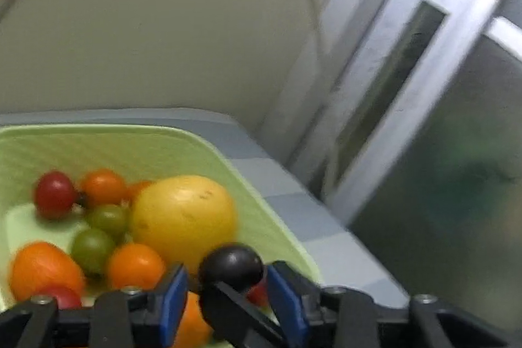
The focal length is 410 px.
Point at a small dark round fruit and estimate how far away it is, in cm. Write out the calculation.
Pixel: (231, 264)
Opposite edges: (229, 285), (234, 244)
Size in pixels = sqrt((234 - 229)**2 + (285 - 244)**2) = 41 px
Physical size ~ 1.6 cm
Distance from the camera = focal length * physical size / size in pixels = 410 * 1.6 / 41 = 16.0 cm
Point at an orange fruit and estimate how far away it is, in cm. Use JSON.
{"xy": [38, 266], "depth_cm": 17.6}
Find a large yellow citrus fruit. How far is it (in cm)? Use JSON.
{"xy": [182, 216], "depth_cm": 22.2}
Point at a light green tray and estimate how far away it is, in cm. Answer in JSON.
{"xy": [11, 157], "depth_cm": 23.5}
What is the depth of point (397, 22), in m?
0.451
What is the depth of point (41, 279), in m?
0.173
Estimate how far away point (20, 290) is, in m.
0.169
